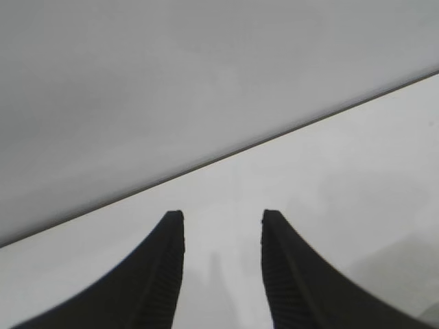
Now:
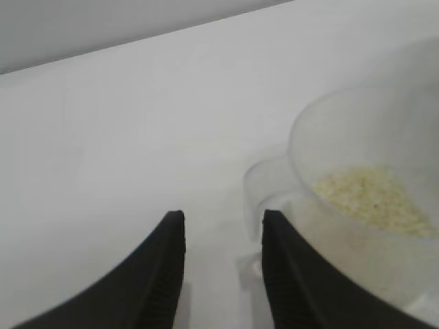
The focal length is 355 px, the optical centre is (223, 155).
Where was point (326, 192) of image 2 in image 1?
out of view
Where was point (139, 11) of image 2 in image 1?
[67, 195]
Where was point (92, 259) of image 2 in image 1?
out of view
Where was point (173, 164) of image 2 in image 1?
out of view
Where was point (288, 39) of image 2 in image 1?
[244, 234]
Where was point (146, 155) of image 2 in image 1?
out of view
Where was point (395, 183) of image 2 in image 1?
out of view
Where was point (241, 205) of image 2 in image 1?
out of view
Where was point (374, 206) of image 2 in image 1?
out of view
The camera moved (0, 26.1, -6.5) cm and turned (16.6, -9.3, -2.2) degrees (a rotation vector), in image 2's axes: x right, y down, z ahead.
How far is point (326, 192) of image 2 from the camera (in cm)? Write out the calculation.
Match in image 1: out of view, so can't triangulate
Estimated depth ≈ 19.2 cm
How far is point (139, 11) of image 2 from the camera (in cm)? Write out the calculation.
Match in image 1: (67, 195)
Lens distortion: small
Without the rotation = (67, 195) rotated by (-16.6, 9.3, 2.2) degrees = (120, 295)
Disparity in y = 295 - 11 = 284 px
Pixels from centre = 295 - 155 = 140 px
Depth = (focal length * move down - pixels from centre * move ahead) / disparity = (355 * 26.1 - 140 * (-6.5)) / 284 = (9265.5 - (-910)) / 284 = 10175.5 / 284 = 35.8 cm
